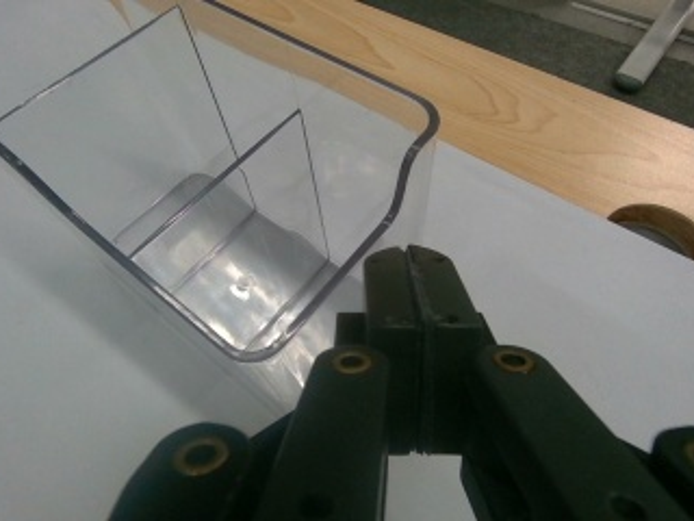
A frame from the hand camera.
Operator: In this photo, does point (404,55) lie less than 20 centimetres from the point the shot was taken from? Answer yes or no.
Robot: No.
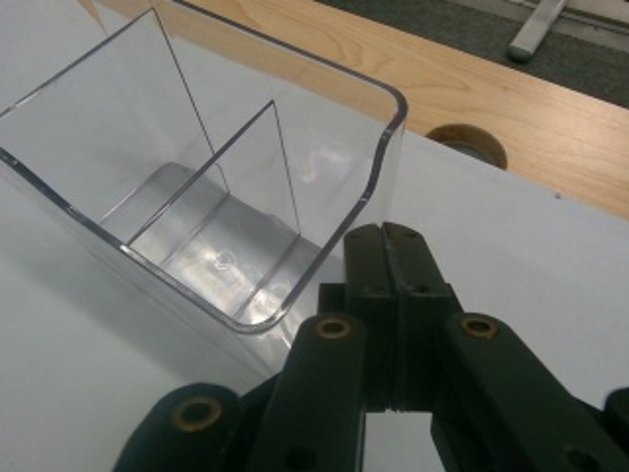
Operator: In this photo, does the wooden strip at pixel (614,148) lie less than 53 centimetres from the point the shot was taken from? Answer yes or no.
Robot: Yes.
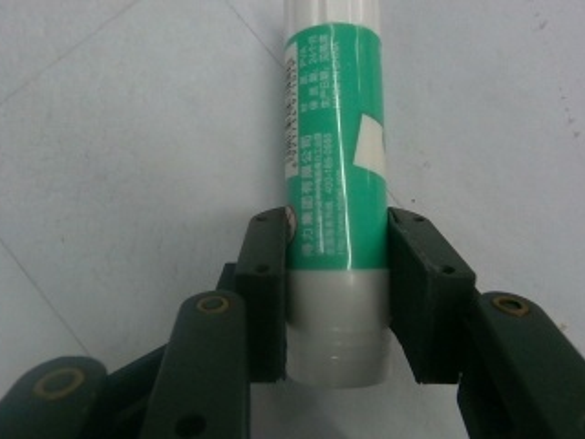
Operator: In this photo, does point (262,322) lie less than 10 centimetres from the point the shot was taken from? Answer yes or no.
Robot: Yes.
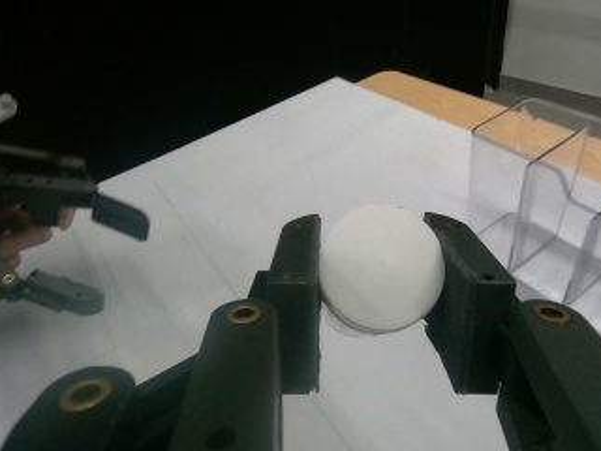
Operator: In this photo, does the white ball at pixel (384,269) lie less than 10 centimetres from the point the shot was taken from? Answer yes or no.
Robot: Yes.
